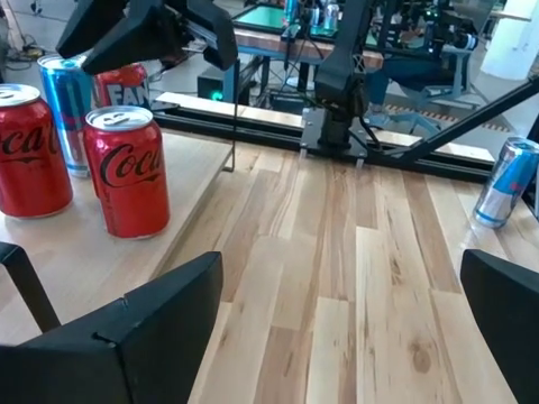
Prompt: Do you know how far the fingertips are from the red can at column 7, row 111 in centimeters? No need to be exact. Digits only.
Response: 35

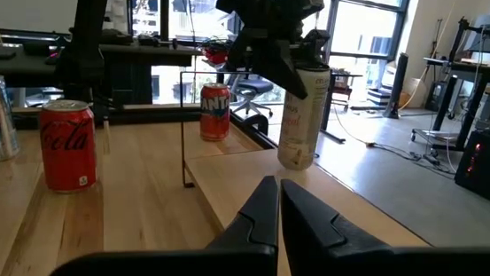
Prompt: Do you know how far the fingertips are from the red-sided can at column 66, row 115 in centimeters? No need to be exact. Digits only.
Response: 37

